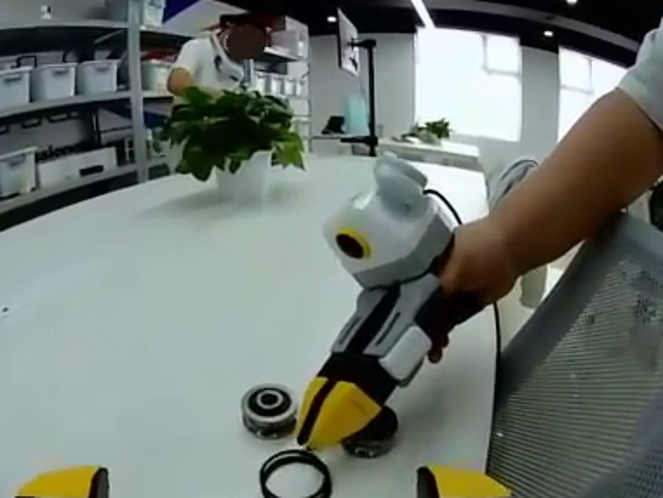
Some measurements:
Q: How far into the scene is the spot at (451, 284), counting from the camera? Report lengths in cm.
A: Approx. 25.1 cm.
Q: How far is the spot at (258, 194) from me, looking through this camera? Report lengths in cm.
A: Approx. 93.3 cm.
Q: Checking: how far is the spot at (390, 422) from my camera right now? Report lengths in cm.
A: Approx. 23.4 cm.
Q: Ranking the spot at (270, 413) and the spot at (6, 333) by distance from the camera, which comes out farther?
A: The spot at (6, 333).
